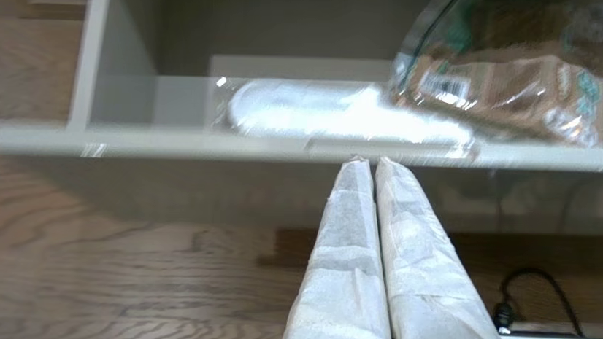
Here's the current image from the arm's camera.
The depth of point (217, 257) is 98.9 cm.
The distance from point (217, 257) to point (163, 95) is 45.8 cm.
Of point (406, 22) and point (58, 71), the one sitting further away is point (58, 71).
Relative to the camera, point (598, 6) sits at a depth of 55.4 cm.
